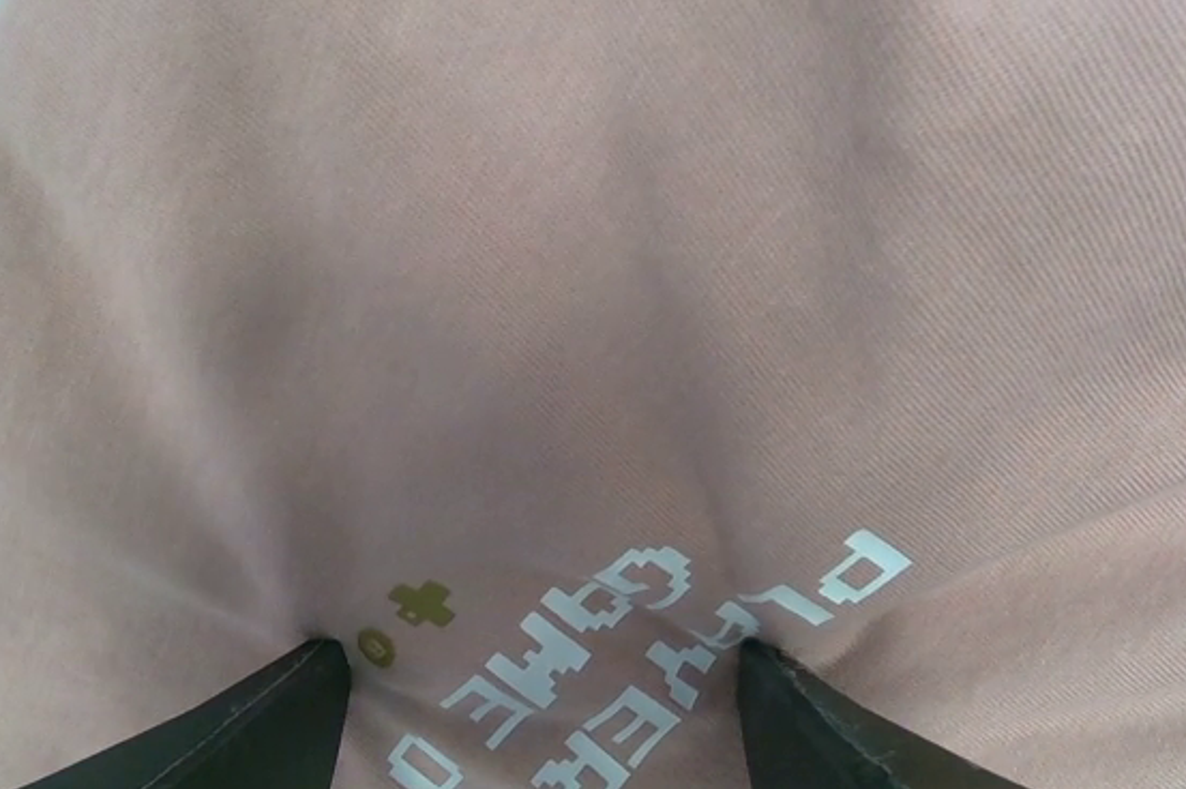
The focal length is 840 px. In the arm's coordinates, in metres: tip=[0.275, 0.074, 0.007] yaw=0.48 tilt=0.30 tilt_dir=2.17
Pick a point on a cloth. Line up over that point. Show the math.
Cloth: at (535, 348)
Going straight down, the gripper lands at: (538, 655)
Gap right in the image ≈ 0.001 m
Gap up in the image ≈ 0.058 m
Image right, in the arm's axes = (cos(yaw), sin(yaw)) = (cos(0.48), sin(0.48)) = (0.887, 0.462)
Image up, in the arm's axes = (-sin(yaw), cos(yaw)) = (-0.462, 0.887)
Move = gap right × image right + gap up × image up = 0.001 × (0.887, 0.462) + 0.058 × (-0.462, 0.887) = (-0.026, 0.052) m
Goal = tip + move = (0.275, 0.074) + (-0.026, 0.052) = (0.249, 0.126) m
Distance to move = √((-0.026)² + 0.052²) = 0.058 m
Lined up before moving (within 0.02 m)? 0.058 ≥ 0.02, so no
